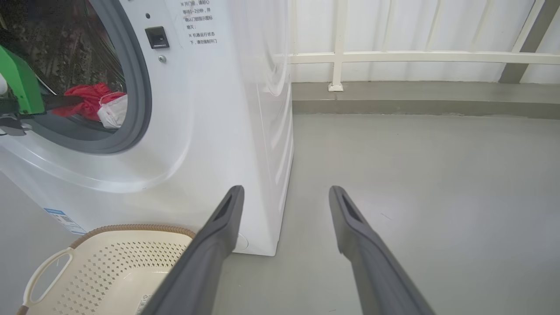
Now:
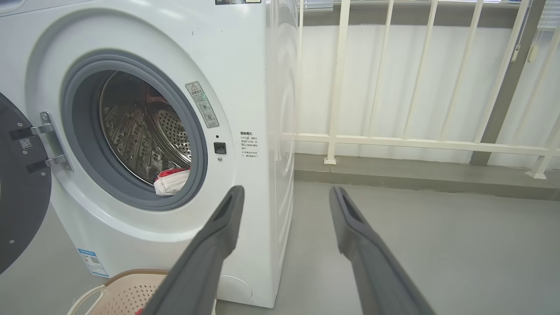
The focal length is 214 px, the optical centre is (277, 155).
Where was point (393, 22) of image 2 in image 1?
out of view
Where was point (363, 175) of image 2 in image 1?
[376, 101]
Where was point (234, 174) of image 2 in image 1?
[190, 84]
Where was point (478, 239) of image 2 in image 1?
[512, 164]
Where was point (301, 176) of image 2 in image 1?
[301, 107]
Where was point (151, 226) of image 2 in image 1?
[109, 174]
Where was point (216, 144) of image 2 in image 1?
[149, 32]
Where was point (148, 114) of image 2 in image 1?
[94, 35]
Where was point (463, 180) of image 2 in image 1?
[494, 99]
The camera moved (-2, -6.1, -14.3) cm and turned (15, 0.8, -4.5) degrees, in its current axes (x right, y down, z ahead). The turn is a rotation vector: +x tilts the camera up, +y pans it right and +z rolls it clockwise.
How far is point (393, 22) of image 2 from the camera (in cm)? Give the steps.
In image 1: out of view, so can't triangulate
Estimated depth ≈ 99.1 cm
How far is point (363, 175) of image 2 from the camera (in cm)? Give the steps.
In image 1: (376, 101)
Lens distortion: small
Without the rotation = (376, 101) rotated by (-15, -0.8, 4.5) degrees = (372, 166)
Disparity in x = 372 - 363 = 9 px, too small to triangulate
Estimated depth ≈ 114.1 cm
